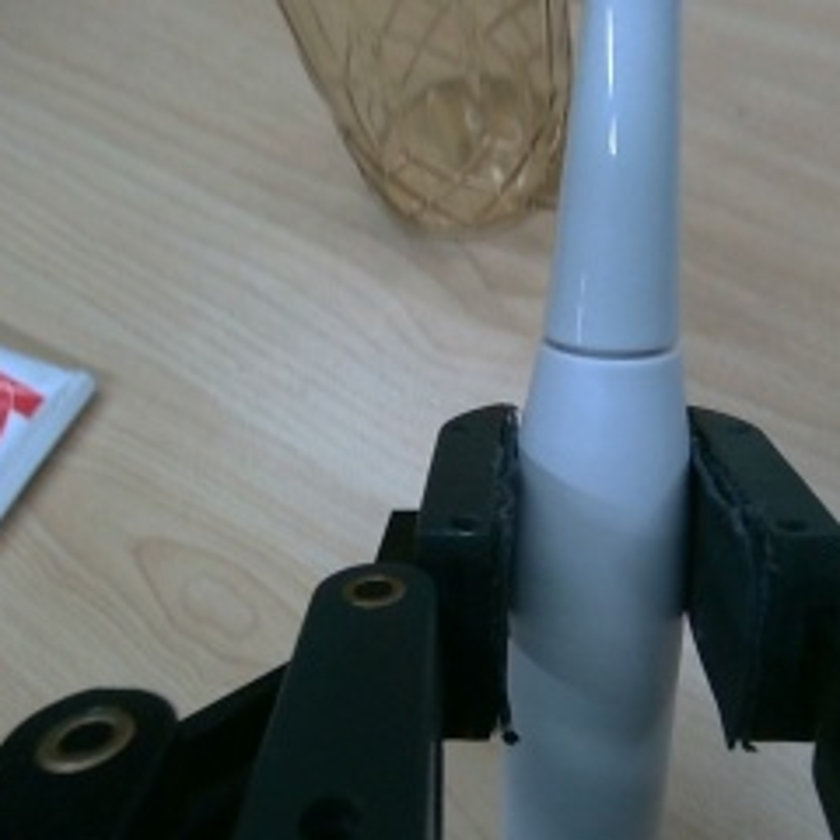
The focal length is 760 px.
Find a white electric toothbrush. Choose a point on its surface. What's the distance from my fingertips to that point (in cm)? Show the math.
Where the fingertips would meet: pixel (587, 463), depth ≈ 11.2 cm
White electric toothbrush: pixel (603, 439), depth ≈ 8.7 cm
Forward = object depth - fingertip depth = 8.7 - 11.2 = -2.5 cm
Right of the fingertips ≈ 0.0 cm
Down from the fingertips ≈ -0.4 cm
Straight-line distance = sqrt(forward^2 + right^2 + down^2) = sqrt((-2.5)^2 + 0.0^2 + (-0.4)^2) = 2.5 cm
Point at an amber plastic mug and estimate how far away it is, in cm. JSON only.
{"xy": [439, 75], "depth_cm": 18.8}
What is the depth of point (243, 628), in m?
0.20
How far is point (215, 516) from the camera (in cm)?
21.6
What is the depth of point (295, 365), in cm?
23.2
